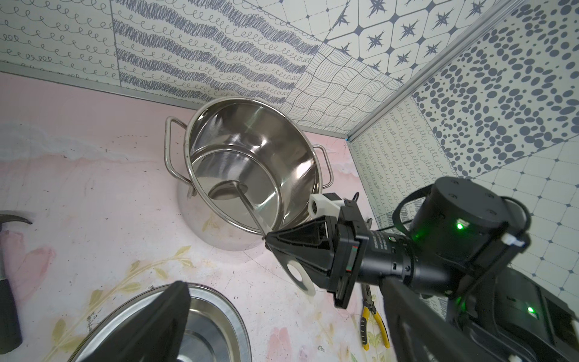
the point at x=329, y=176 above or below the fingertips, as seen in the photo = above
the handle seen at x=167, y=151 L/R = left
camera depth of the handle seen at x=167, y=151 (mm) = 270
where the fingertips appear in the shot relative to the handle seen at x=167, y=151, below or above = below
